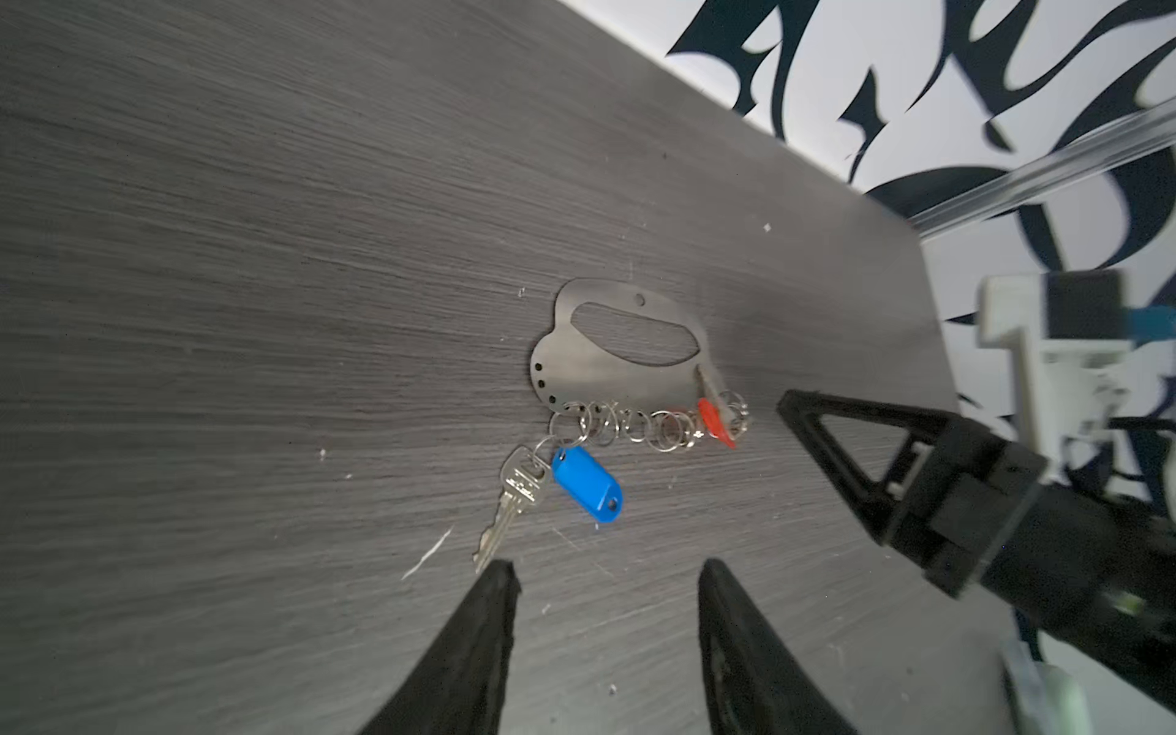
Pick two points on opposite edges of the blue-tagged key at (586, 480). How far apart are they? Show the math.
Real span ≈ 4.8 cm
Edges: (557, 451), (619, 513)
Span in pixels = √((619 - 557)² + (513 - 451)²) = 88 px
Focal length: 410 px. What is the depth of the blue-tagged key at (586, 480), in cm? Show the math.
Depth = focal length · real span / span in pixels = 410 · 4.8 / 88 = 22.4 cm
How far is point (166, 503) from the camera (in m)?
0.13
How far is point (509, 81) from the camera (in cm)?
25.7
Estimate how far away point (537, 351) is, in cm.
21.9
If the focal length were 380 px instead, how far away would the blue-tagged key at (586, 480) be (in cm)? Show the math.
Depth = focal length · real span / span in pixels = 380 · 4.8 / 88 = 20.7 cm
